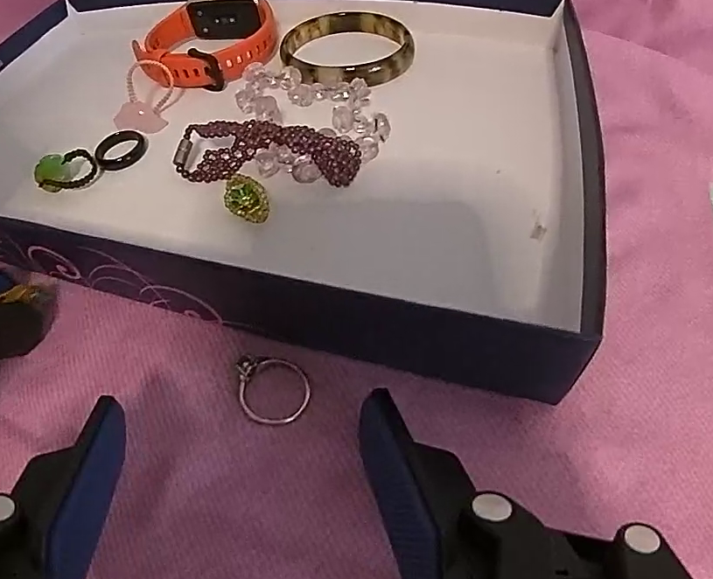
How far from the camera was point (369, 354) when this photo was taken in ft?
0.447

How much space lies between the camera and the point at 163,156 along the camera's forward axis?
198mm

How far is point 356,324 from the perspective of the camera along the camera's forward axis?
126 mm

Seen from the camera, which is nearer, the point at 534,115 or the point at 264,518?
the point at 264,518

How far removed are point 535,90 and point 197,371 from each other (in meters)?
0.176

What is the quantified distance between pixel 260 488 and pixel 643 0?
309 millimetres

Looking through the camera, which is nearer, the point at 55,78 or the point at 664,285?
the point at 664,285

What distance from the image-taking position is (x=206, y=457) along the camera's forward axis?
126 mm

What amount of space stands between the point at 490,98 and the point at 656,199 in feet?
0.258

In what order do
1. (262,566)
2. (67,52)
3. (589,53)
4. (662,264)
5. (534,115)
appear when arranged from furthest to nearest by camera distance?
(67,52) > (589,53) > (534,115) > (662,264) > (262,566)

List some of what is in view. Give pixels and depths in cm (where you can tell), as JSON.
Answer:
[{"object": "silver ring", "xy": [275, 387]}, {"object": "dark blue tray", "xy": [583, 192], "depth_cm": 15.0}]

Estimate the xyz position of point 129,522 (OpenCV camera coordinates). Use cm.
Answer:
(-5.3, 5.8, 11.5)

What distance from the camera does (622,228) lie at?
16.7 cm

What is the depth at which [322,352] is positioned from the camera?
0.472 feet

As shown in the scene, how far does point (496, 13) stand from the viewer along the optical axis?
225 mm

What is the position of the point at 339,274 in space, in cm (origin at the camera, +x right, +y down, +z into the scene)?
(-0.5, -0.4, 15.9)

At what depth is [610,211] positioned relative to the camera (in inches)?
6.77

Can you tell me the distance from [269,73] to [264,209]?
84 millimetres
